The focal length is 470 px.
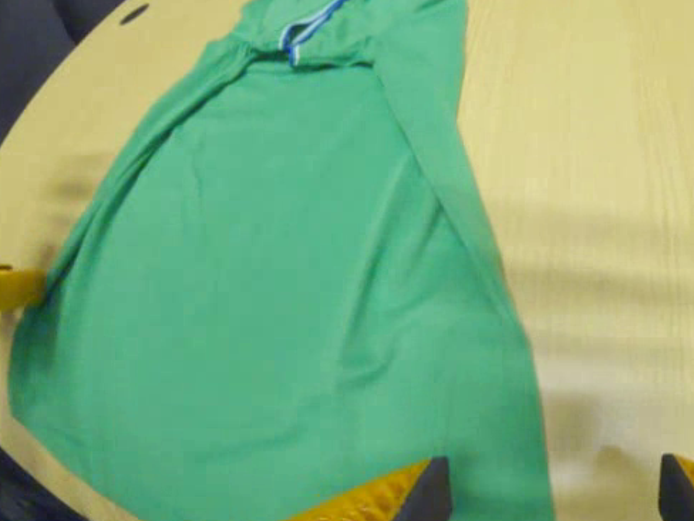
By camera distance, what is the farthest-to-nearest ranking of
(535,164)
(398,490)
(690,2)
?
(690,2) → (535,164) → (398,490)

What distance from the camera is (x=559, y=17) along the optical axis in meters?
0.281

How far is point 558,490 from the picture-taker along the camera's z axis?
141 mm

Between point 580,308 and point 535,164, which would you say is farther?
point 535,164

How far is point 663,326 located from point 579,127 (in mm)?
135

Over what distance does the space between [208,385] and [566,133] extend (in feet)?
0.775

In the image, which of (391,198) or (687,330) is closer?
(687,330)

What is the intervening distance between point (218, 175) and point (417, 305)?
6.39 inches

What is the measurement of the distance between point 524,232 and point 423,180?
61 millimetres

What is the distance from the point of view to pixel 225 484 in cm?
18.5

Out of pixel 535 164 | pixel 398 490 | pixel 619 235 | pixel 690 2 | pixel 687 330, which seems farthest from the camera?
pixel 690 2

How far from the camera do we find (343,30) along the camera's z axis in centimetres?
31.9

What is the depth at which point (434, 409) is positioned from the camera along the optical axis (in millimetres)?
170

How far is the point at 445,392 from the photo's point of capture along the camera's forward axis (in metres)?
0.172

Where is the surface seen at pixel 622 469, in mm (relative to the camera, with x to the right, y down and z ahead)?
(96, 93, 135)

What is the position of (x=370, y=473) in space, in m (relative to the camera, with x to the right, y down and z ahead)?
(0.002, 0.094, 0.167)

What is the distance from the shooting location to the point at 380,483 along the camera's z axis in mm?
129

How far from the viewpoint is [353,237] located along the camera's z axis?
0.729 feet

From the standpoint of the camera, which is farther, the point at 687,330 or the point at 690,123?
the point at 690,123

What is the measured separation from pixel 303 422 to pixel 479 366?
0.080 meters

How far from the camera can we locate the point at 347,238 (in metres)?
0.223

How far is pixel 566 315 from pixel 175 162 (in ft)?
0.887

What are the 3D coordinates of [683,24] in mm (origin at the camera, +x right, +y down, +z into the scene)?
(238, -223, 247)
